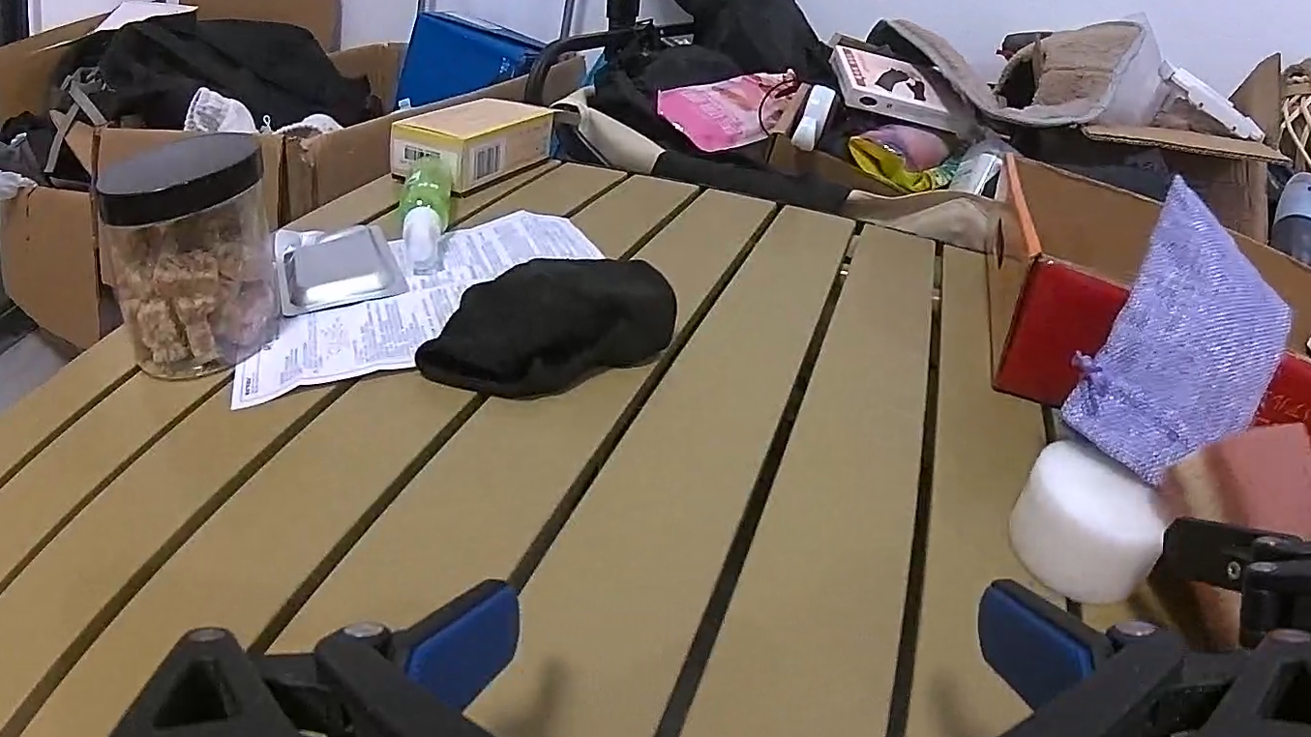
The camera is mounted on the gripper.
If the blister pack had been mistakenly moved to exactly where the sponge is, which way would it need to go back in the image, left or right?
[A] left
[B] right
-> A
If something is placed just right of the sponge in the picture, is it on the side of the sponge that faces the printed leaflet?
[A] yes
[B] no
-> B
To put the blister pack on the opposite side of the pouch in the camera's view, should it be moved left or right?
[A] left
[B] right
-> B
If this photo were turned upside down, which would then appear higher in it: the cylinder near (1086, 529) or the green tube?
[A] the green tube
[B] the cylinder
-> B
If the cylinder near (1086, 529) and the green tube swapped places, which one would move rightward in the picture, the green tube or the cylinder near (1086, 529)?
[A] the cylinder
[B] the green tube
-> B
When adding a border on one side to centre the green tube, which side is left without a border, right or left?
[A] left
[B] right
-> B
